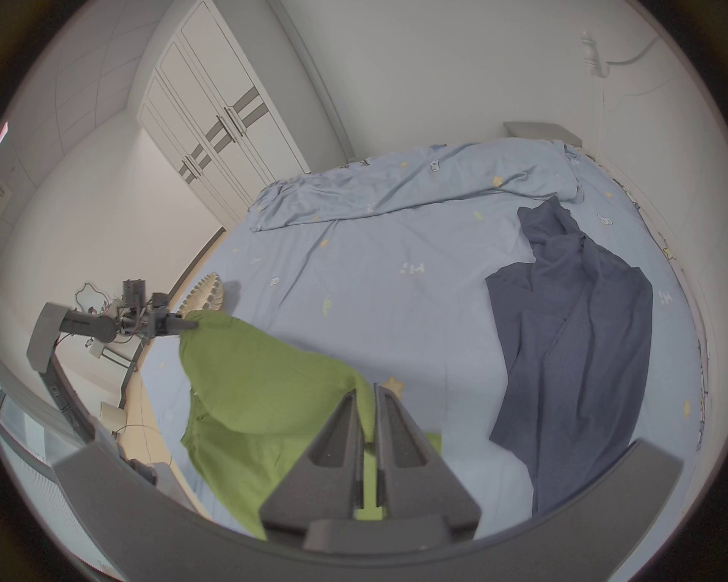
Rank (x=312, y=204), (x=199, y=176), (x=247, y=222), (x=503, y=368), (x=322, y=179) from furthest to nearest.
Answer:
(x=199, y=176) → (x=247, y=222) → (x=322, y=179) → (x=312, y=204) → (x=503, y=368)

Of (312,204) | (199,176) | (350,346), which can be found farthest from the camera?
(199,176)

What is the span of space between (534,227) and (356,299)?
0.416 m

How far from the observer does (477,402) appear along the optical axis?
224mm

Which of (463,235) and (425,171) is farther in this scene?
(425,171)

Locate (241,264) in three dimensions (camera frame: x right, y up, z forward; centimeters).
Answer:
(-50.1, 10.9, 72.7)

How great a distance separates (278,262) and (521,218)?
0.702 metres

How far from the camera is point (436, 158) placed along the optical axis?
53.0cm

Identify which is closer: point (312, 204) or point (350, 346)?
point (350, 346)

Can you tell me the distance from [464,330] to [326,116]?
169.3cm

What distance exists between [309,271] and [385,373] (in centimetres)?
34.4

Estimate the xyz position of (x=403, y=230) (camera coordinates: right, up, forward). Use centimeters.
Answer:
(10.4, 15.6, 48.6)

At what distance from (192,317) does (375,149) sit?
160.9 centimetres

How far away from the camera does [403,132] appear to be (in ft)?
3.795

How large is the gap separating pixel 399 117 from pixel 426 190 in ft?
3.544

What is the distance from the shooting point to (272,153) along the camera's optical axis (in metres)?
1.061

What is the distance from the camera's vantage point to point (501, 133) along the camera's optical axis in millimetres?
910

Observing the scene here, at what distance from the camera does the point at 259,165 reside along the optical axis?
3.796 feet

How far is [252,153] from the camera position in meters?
1.082

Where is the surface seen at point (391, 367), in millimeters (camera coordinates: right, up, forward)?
(45, -123, 300)

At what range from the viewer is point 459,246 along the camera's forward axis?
0.392 meters

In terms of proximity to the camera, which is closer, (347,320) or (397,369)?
(397,369)

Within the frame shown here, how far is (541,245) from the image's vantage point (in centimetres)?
29.1
